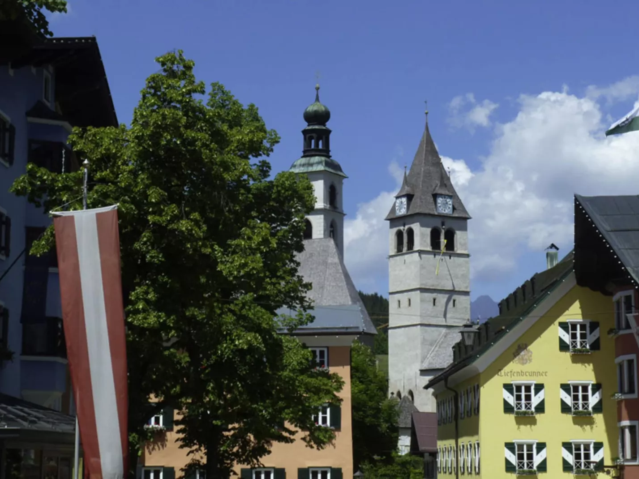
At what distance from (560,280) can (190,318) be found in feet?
77.6

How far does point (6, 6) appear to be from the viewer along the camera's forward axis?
19.2 m

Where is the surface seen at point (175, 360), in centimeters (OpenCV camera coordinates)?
(-329, 276, 2778)

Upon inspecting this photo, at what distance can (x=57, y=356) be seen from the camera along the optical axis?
1160 inches

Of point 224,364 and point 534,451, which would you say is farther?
point 534,451

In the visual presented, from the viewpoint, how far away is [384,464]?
77091 millimetres

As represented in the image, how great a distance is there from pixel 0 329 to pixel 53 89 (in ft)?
24.2

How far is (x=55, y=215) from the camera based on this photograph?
56.1ft

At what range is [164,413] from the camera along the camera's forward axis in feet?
147

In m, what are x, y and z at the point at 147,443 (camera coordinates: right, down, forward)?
(-7.44, 8.82, 52.51)

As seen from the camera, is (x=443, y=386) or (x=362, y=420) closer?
(x=443, y=386)

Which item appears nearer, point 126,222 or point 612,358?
point 126,222

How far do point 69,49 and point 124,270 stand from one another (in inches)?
269

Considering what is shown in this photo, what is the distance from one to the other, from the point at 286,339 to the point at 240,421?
2563 mm

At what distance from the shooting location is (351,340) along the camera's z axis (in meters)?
54.3

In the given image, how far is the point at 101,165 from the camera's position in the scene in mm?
27827

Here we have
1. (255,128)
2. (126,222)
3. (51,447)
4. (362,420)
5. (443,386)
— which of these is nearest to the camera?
(51,447)

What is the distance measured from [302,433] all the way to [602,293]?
1408 cm

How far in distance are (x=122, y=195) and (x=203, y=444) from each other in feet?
34.6

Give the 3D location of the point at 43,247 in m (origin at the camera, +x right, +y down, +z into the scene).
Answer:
(-5.87, 0.17, 25.94)

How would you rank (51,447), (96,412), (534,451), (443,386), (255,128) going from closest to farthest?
(96,412) < (51,447) < (255,128) < (534,451) < (443,386)

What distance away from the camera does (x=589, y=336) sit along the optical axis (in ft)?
158

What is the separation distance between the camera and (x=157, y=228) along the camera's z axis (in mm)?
26486
